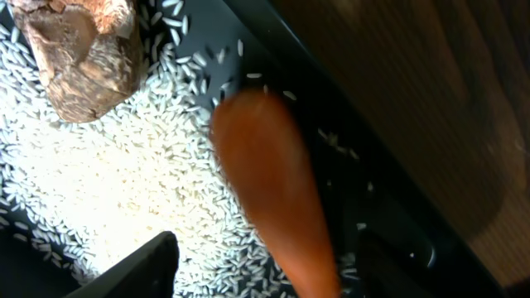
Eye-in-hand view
What is the two-direction offset between the gripper axis and the carrot? Round it. Spell it out.
left by zero centimetres and up by three centimetres
depth from camera for the carrot
Round it. Spell it out.
nine centimetres
